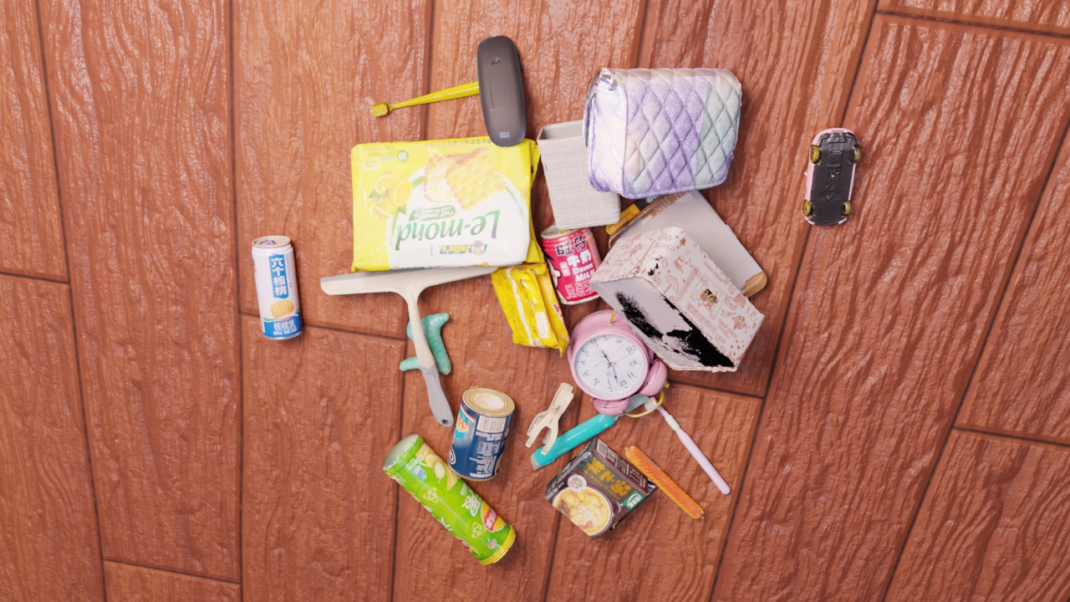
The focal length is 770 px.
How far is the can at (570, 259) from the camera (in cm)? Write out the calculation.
Opposite edges: (553, 223), (580, 303)
Actual size across the line of sight ≈ 10.6 cm
Apparent size = sqrt((580 - 553)^2 + (303 - 223)^2) = 84 px
Depth = focal length * actual size / apparent size = 770 * 10.6 / 84 = 97.2 cm
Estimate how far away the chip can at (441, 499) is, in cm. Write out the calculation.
Opposite edges: (394, 446), (504, 555)
Actual size across the line of sight ≈ 22.7 cm
Apparent size = sqrt((504 - 394)^2 + (555 - 446)^2) = 155 px
Depth = focal length * actual size / apparent size = 770 * 22.7 / 155 = 112.8 cm
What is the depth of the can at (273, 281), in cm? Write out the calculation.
Opposite edges: (270, 235), (283, 339)
Actual size across the line of sight ≈ 14.3 cm
Apparent size = sqrt((283 - 270)^2 + (339 - 235)^2) = 105 px
Depth = focal length * actual size / apparent size = 770 * 14.3 / 105 = 104.9 cm
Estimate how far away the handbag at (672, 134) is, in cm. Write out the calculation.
Opposite edges: (583, 134), (738, 134)
Actual size across the line of sight ≈ 17.2 cm
Apparent size = 738 - 583 = 155 px
Depth = focal length * actual size / apparent size = 770 * 17.2 / 155 = 85.4 cm
